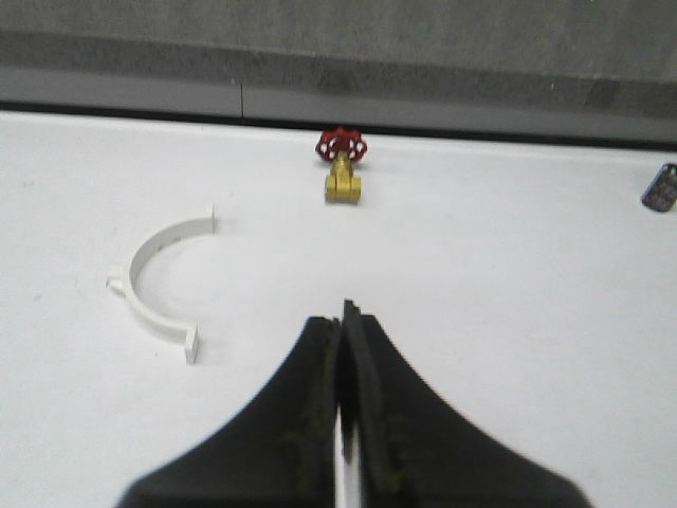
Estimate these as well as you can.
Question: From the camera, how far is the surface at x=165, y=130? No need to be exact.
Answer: 56 cm

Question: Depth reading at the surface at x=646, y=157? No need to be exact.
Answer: 60 cm

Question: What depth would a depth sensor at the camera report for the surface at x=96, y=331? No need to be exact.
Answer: 38 cm

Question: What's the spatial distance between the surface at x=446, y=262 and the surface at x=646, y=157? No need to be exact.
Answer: 31 cm

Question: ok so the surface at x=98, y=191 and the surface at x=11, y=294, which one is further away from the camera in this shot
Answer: the surface at x=98, y=191

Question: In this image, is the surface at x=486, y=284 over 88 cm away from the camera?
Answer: nope

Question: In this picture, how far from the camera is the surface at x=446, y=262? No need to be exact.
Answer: 45 cm

